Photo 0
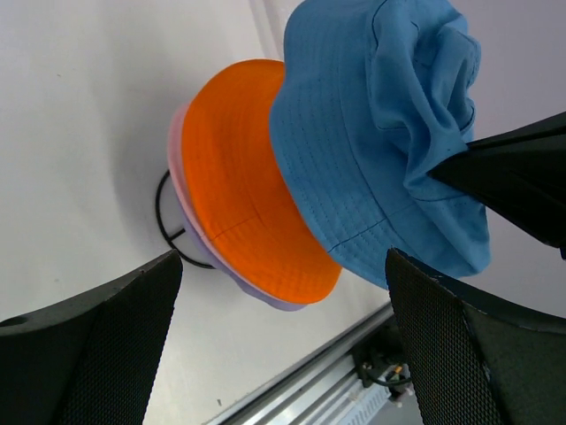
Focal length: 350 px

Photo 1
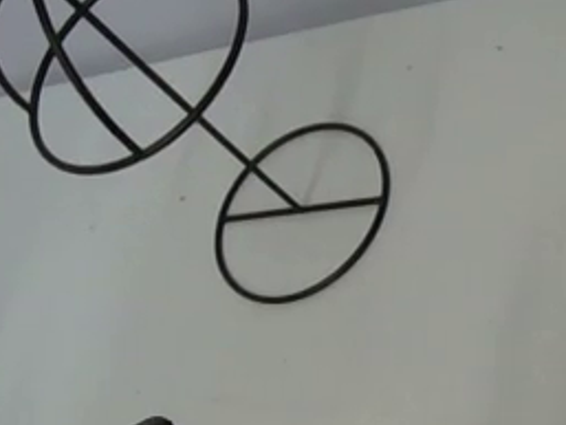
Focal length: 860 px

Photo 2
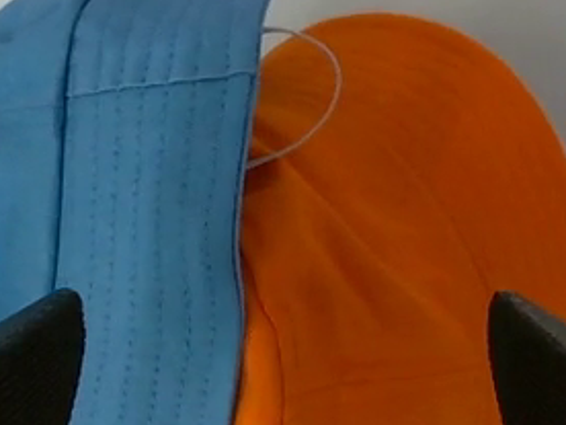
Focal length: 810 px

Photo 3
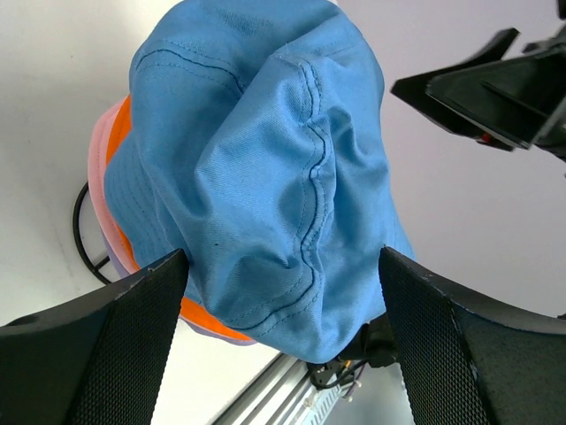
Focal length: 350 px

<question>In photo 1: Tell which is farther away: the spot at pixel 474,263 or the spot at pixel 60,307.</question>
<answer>spot at pixel 60,307</answer>
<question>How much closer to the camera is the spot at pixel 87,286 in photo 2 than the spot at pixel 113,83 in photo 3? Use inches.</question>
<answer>6.5</answer>
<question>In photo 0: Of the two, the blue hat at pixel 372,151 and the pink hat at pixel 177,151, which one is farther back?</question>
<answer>pink hat</answer>
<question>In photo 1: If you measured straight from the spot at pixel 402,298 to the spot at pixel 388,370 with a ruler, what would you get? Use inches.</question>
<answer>1.9</answer>
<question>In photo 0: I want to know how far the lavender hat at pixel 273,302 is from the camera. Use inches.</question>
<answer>12.8</answer>
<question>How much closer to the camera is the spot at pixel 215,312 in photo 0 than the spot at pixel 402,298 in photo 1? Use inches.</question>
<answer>5.3</answer>
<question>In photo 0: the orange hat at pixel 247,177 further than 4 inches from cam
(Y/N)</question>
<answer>Y</answer>
